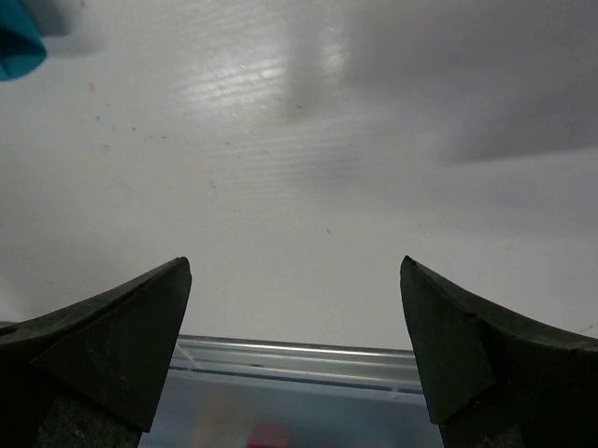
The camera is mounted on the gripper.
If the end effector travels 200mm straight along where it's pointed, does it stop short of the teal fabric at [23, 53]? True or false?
False
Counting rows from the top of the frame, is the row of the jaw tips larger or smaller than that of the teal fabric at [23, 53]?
Larger
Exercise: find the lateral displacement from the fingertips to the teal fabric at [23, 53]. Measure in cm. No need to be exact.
12cm to the left
